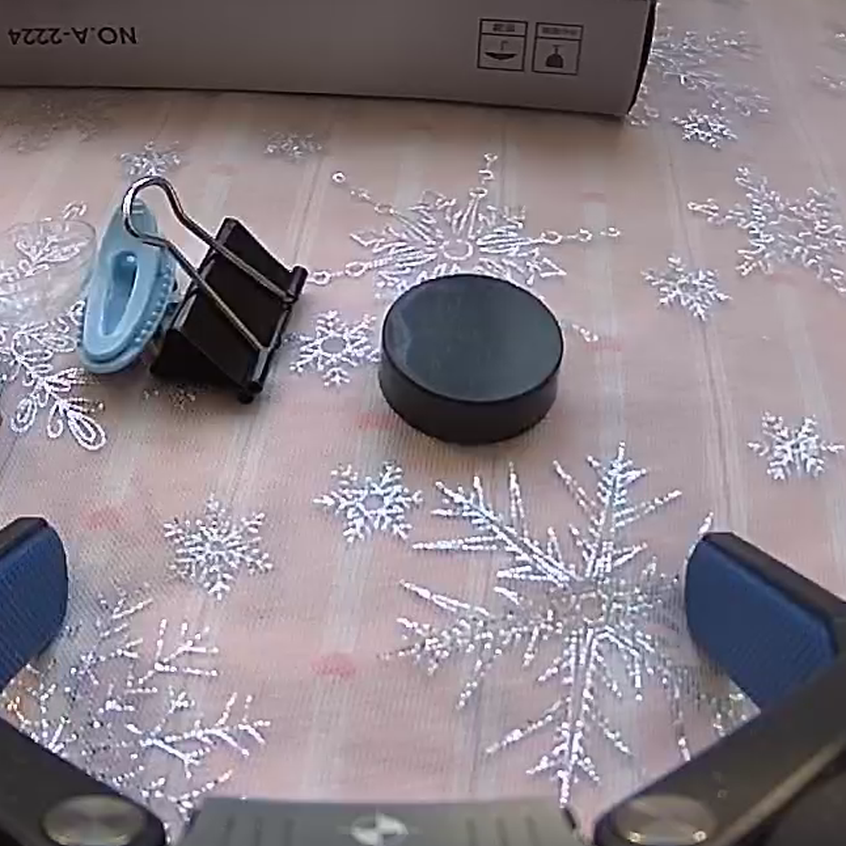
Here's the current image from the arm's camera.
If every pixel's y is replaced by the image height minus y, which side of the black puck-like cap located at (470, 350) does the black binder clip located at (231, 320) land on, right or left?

left

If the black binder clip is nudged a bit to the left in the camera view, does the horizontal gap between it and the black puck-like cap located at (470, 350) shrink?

no

